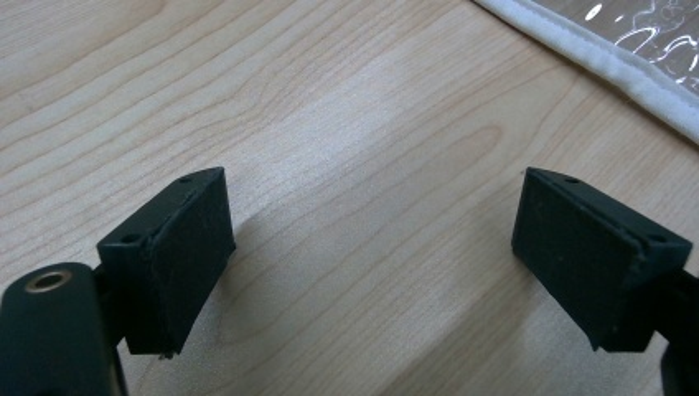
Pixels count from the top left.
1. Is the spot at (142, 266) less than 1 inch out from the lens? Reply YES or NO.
NO.
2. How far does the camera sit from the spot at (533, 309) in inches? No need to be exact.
4 inches.
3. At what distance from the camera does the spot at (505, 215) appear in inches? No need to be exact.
4 inches.
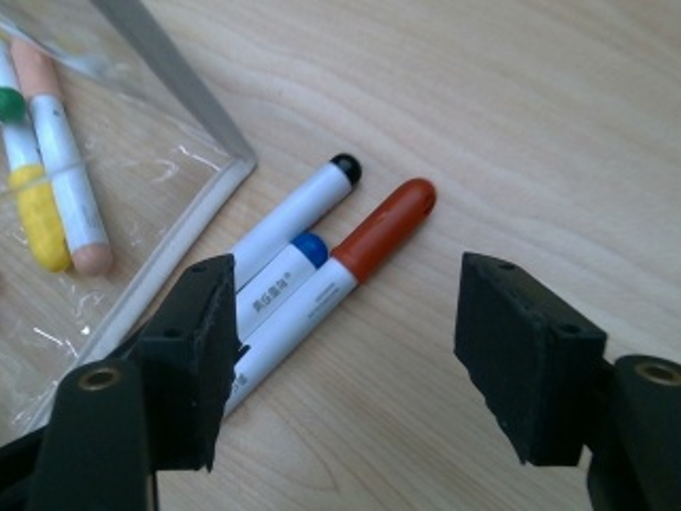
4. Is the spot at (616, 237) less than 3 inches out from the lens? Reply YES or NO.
NO.
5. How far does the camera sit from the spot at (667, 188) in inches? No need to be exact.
7 inches.
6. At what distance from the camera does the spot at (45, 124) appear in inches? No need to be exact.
8 inches.
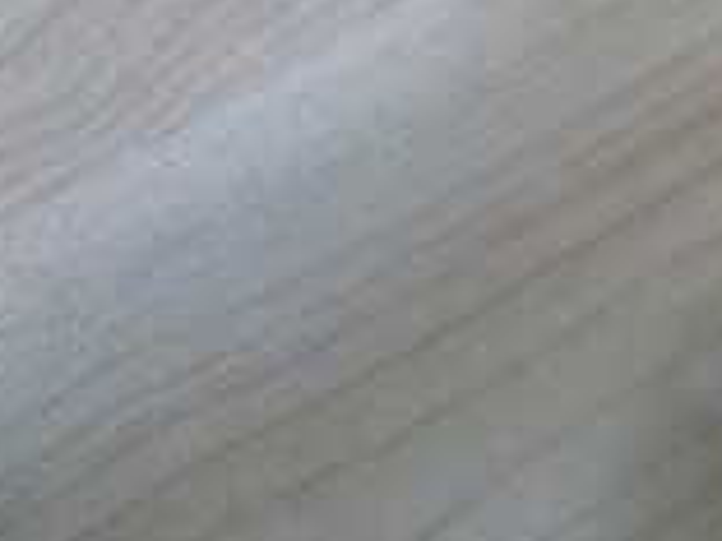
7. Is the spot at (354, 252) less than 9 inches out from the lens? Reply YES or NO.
YES.
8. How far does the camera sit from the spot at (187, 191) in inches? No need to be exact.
4 inches.
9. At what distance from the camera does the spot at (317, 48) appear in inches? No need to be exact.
5 inches.
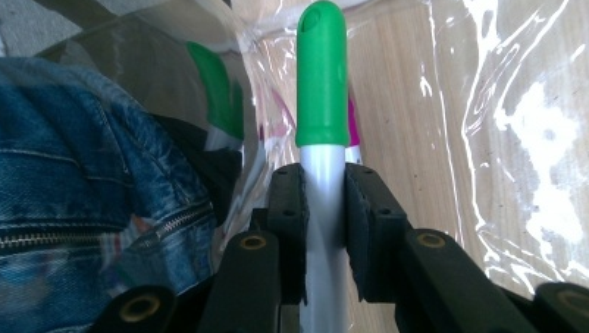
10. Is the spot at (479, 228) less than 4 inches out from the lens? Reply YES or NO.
NO.
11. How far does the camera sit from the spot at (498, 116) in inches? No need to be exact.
7 inches.
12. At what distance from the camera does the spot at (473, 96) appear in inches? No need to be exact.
7 inches.
